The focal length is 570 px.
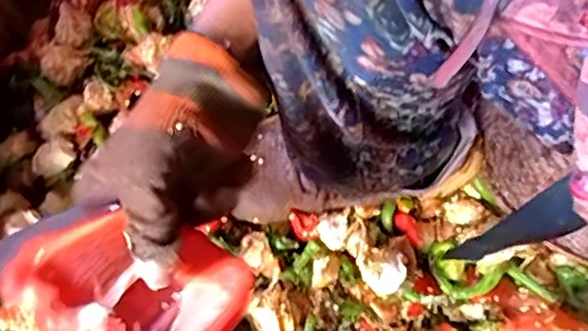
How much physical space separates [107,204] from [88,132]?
15.0 centimetres

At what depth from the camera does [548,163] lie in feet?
1.467

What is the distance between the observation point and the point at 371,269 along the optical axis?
0.487 m

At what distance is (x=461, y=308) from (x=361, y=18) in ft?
1.146

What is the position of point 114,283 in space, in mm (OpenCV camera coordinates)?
(-100, 66, 305)

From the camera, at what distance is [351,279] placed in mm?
500

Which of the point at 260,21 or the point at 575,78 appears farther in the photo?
the point at 260,21

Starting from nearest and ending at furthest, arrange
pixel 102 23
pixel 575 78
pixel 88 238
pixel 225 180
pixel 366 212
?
pixel 575 78 → pixel 88 238 → pixel 225 180 → pixel 102 23 → pixel 366 212

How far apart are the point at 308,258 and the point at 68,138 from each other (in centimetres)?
22.4

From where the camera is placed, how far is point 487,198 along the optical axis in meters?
0.509

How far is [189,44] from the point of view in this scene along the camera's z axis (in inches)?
12.43

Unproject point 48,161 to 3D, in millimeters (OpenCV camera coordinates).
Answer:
(-200, -3, 437)

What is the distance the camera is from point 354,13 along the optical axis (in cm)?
22.8

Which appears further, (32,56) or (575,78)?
(32,56)

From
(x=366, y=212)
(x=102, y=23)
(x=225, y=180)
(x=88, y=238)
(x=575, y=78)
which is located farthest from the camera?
(x=366, y=212)

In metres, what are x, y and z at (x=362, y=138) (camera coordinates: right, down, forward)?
(0.041, -0.017, 0.364)

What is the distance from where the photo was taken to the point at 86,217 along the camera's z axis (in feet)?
0.987

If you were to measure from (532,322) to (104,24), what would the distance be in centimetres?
42.8

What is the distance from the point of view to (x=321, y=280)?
0.495 meters

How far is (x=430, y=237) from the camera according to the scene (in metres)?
0.522

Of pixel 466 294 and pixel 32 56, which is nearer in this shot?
pixel 32 56

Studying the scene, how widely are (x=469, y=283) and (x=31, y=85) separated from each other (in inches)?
15.86

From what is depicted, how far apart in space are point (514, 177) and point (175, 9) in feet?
1.003
